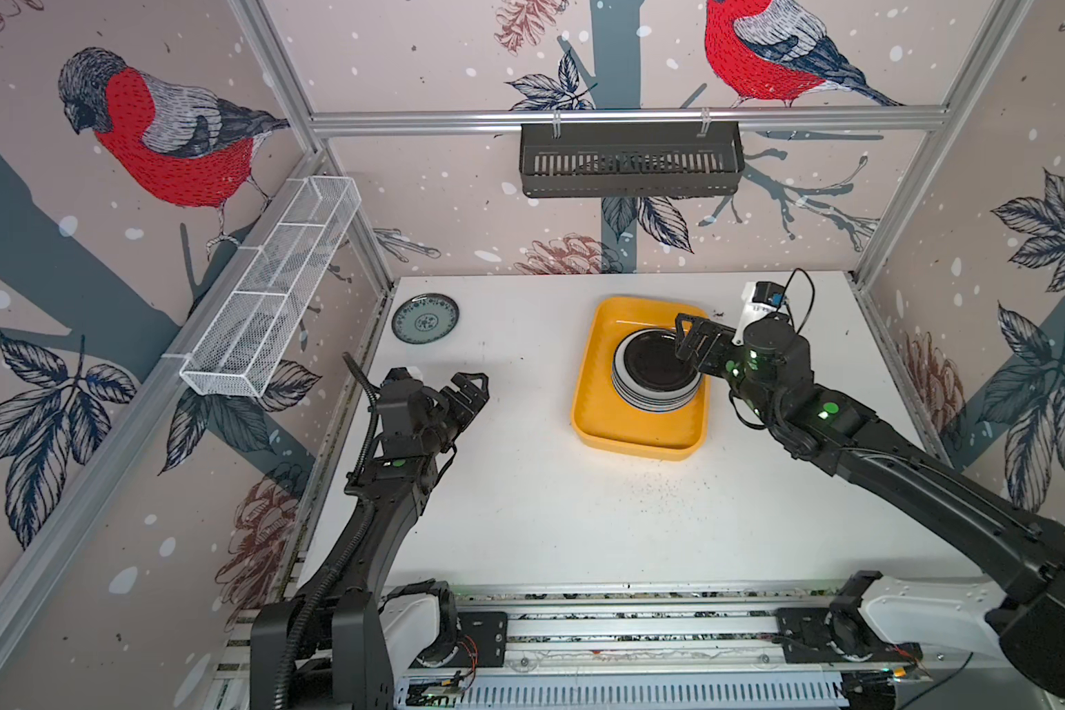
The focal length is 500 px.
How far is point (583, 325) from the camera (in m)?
1.12
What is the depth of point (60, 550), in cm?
49.0
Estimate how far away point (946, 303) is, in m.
0.95
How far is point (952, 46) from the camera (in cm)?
86.4
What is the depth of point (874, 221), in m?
1.15
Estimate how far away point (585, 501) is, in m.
0.89
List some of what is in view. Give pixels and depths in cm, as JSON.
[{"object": "small green patterned plate", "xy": [426, 317], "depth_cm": 115.0}, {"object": "black hanging wire basket", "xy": [557, 159], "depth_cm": 95.3}]
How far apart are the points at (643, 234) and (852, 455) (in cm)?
77.1
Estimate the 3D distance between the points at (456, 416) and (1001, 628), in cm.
67.6
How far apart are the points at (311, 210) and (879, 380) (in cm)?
116.0
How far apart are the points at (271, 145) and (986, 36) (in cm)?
121.2
